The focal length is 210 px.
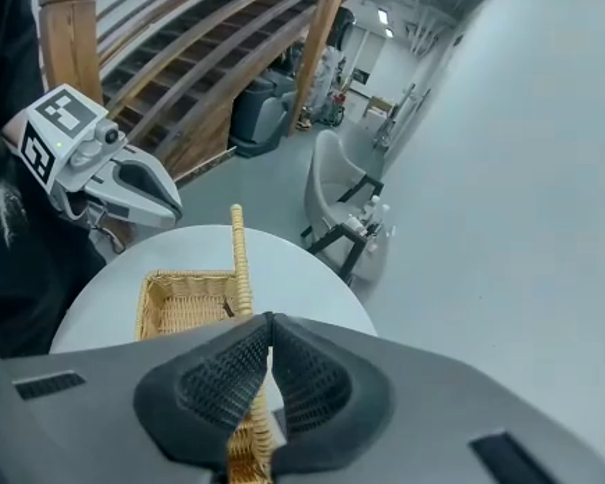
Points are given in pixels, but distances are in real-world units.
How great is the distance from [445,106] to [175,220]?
204.0 cm

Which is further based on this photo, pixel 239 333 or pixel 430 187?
pixel 430 187

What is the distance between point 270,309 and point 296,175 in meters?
1.929

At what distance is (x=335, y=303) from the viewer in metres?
0.405

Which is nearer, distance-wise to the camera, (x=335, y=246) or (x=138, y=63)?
(x=335, y=246)

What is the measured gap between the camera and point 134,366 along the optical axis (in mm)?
45

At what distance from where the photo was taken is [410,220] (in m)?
1.066

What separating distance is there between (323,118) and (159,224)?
387.8 centimetres

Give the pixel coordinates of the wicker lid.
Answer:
(235, 249)

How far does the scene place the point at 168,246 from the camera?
1.118 ft

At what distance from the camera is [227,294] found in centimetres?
30.2

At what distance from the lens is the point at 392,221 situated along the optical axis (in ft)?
4.383

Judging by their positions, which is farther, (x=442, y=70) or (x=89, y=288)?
(x=442, y=70)

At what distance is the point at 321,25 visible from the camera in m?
1.490

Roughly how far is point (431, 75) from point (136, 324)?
401.7cm

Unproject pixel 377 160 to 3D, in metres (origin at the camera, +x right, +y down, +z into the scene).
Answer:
(1.269, -1.304, 3.285)

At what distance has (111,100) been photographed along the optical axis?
0.521 meters

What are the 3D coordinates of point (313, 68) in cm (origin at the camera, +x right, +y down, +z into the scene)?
(18.7, -190.7, 190.2)
